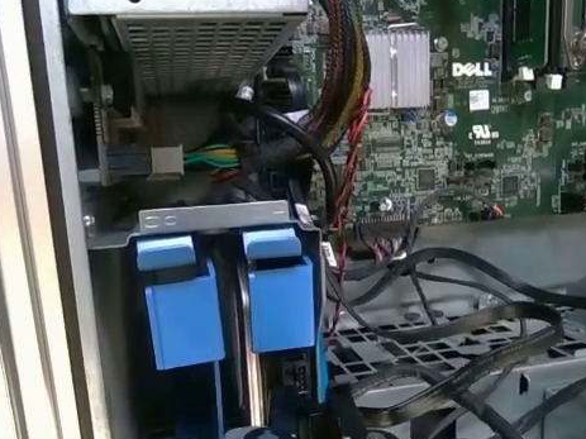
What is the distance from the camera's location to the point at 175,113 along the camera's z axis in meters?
0.27

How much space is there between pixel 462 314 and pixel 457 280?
0.02 m

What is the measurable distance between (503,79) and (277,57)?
0.468ft

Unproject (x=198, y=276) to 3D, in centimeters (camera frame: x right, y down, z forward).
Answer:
(-2.9, 1.7, 14.9)

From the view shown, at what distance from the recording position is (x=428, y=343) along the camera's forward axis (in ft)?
0.92

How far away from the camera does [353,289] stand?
0.31m

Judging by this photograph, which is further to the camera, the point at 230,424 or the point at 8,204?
the point at 8,204

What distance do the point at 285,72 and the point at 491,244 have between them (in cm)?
18.3

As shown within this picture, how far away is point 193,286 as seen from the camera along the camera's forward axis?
14.6 centimetres

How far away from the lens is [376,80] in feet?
0.95

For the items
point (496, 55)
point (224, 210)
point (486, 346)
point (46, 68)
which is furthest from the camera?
point (496, 55)

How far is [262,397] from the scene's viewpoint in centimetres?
16.1

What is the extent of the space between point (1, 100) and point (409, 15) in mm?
235

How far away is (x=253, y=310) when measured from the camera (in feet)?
0.49

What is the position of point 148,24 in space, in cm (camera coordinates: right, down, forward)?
(-3.9, -5.2, 13.5)

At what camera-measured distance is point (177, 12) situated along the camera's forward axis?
5.12 inches

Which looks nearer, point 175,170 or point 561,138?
point 175,170

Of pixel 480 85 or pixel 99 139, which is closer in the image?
pixel 99 139

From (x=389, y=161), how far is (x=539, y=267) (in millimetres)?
139

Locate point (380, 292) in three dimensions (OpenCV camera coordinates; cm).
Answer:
(5.4, 4.6, 31.3)

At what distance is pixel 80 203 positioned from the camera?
0.419 feet

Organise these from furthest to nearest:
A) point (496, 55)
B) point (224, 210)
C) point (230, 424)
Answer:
point (496, 55) → point (230, 424) → point (224, 210)
